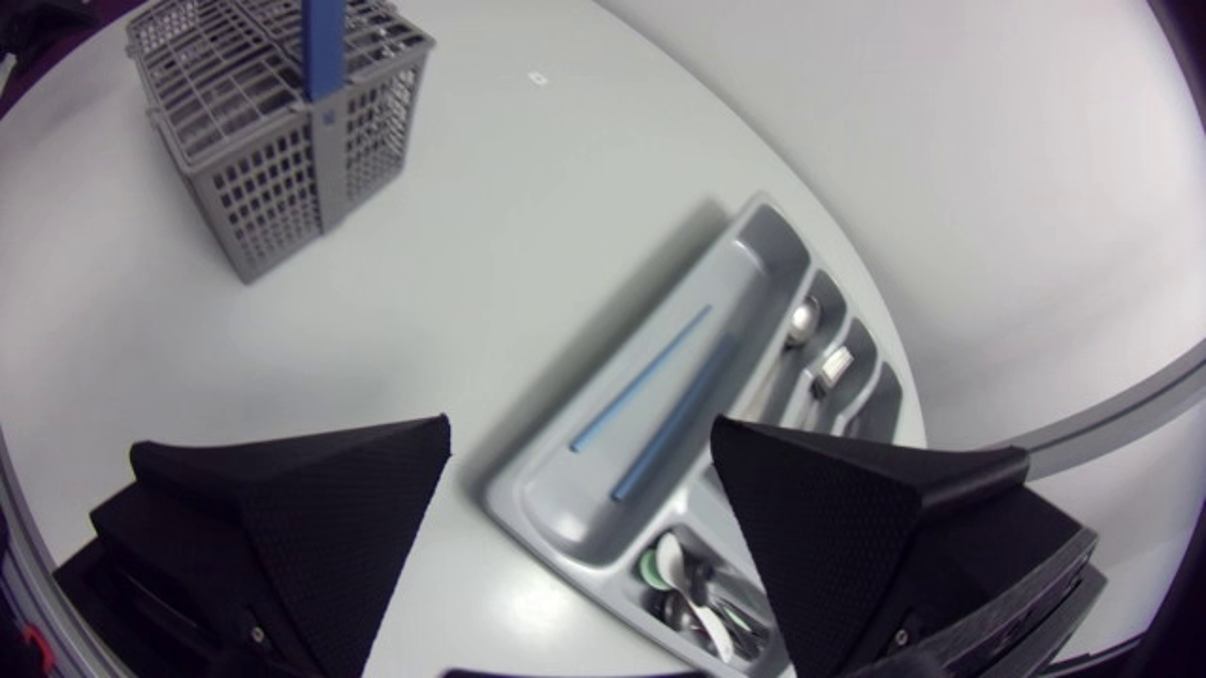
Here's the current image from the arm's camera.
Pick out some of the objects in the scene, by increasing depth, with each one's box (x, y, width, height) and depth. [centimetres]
1. metal spoon: [658, 589, 43, 42], 22.6 cm
2. metal spoon: [656, 533, 79, 130], 23.9 cm
3. gray cutlery tray: [484, 196, 417, 480], 34.7 cm
4. blue chopstick: [611, 333, 126, 168], 35.0 cm
5. metal spoon: [786, 296, 36, 52], 38.3 cm

